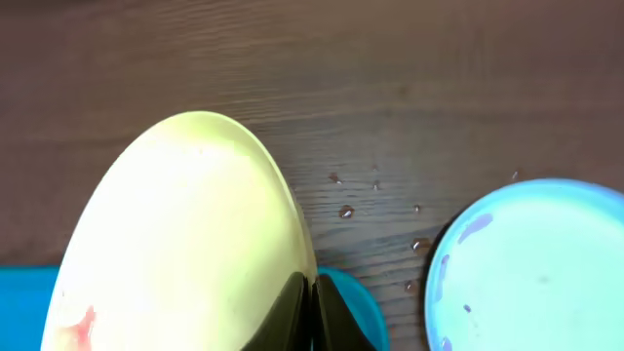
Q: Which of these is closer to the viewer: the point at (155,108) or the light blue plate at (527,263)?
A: light blue plate at (527,263)
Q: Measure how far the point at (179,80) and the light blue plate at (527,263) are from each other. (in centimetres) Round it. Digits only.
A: 32
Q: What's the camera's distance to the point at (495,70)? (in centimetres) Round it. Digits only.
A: 26
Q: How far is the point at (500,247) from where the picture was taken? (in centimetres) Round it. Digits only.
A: 21
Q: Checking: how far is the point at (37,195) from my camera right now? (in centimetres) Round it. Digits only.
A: 29
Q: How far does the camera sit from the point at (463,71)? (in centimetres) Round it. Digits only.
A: 26
